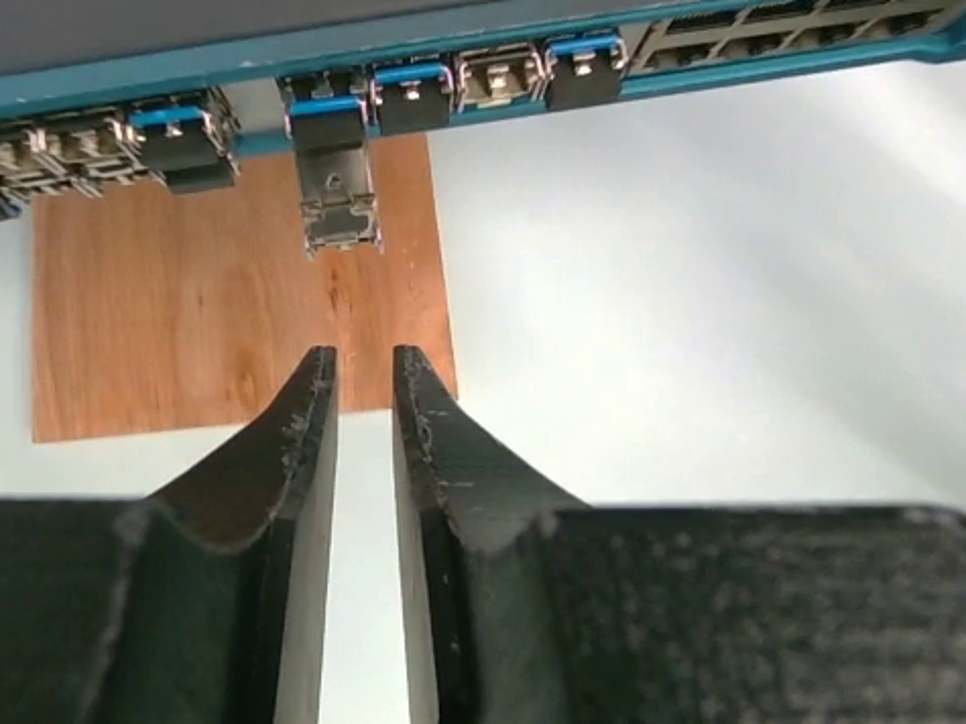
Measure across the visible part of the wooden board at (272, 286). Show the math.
Physical size ~ 21.7 cm
Opposite edges: (33, 316), (441, 266)
Size in pixels = sqrt((441 - 33)**2 + (316 - 266)**2) = 411 px
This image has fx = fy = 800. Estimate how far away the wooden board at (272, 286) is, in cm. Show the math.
Depth = focal length * physical size / size in pixels = 800 * 21.7 / 411 = 42.2 cm
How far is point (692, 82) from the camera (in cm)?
15.7
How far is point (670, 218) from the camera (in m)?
0.438
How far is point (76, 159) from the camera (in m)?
0.136
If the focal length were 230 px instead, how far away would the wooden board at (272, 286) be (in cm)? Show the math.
Depth = focal length * physical size / size in pixels = 230 * 21.7 / 411 = 12.1 cm
